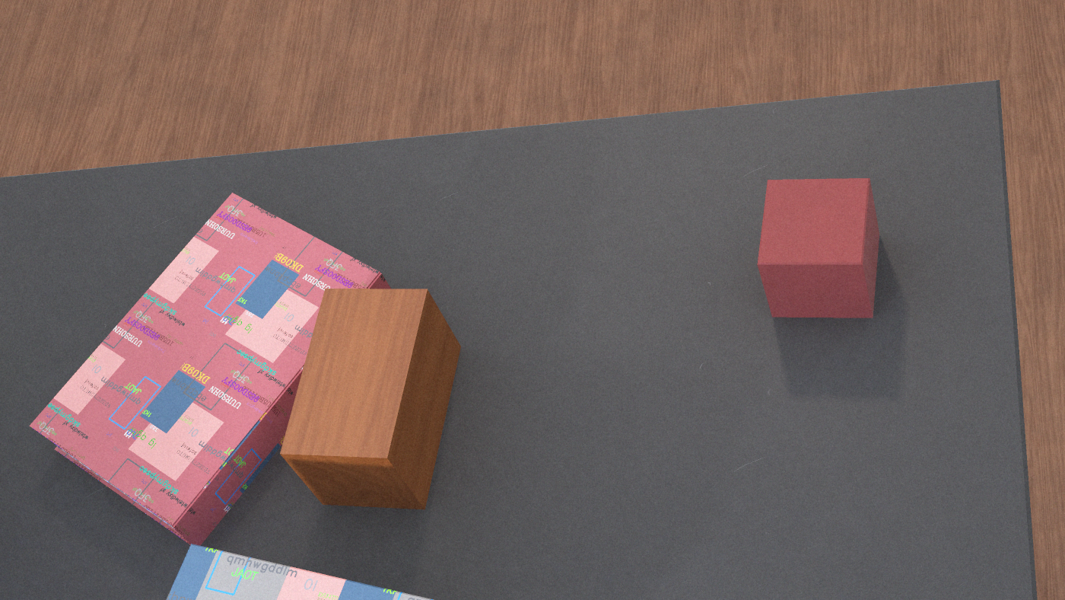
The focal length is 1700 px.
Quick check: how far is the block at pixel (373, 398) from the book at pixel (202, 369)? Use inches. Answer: 5
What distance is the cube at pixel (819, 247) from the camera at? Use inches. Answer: 33
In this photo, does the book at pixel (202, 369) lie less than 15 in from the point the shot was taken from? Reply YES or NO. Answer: NO
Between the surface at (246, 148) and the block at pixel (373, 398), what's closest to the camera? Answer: block at pixel (373, 398)
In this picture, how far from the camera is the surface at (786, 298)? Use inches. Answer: 34
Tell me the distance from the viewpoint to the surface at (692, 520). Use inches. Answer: 33
